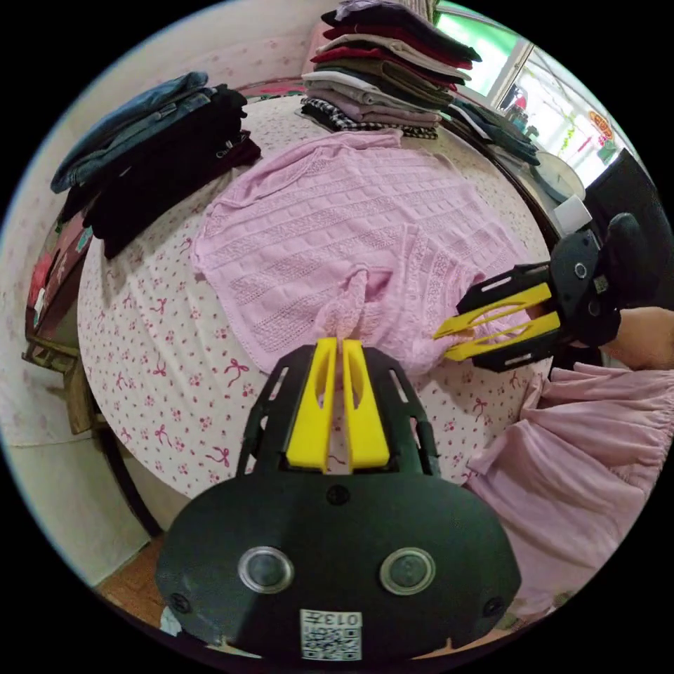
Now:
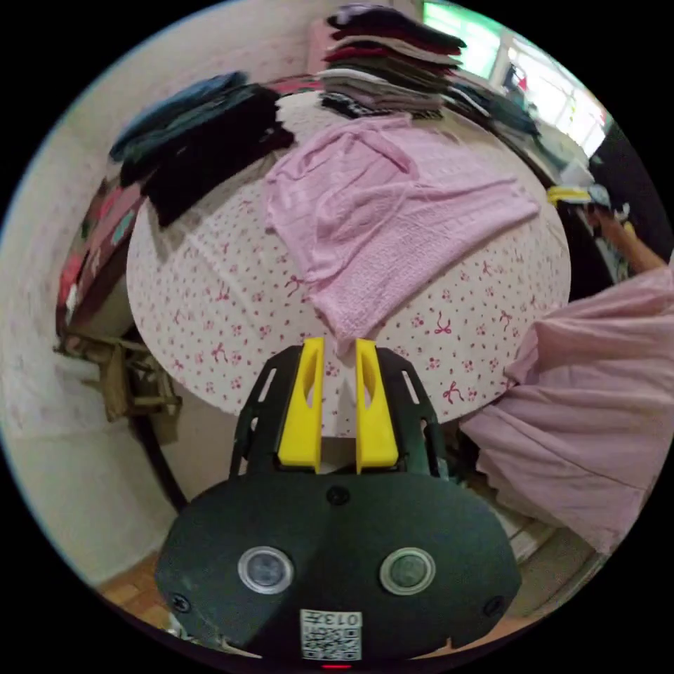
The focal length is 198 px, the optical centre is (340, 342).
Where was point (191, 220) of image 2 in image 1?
[134, 255]
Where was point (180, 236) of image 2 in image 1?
[122, 276]
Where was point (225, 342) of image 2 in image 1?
[166, 425]
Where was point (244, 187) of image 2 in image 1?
[191, 218]
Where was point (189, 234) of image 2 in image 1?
[130, 276]
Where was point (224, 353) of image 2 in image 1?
[167, 436]
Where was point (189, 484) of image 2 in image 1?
[157, 503]
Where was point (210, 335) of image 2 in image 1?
[152, 413]
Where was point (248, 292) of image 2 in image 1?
[184, 370]
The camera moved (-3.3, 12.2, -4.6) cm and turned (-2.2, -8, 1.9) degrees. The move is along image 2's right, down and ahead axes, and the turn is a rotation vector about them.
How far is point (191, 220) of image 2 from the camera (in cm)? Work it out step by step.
In image 1: (134, 255)
Lens distortion: too large to triangulate
Depth by eye ≈ 34.8 cm
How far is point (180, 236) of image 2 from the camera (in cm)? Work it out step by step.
In image 1: (122, 276)
Lens distortion: too large to triangulate
Depth by eye ≈ 34.2 cm
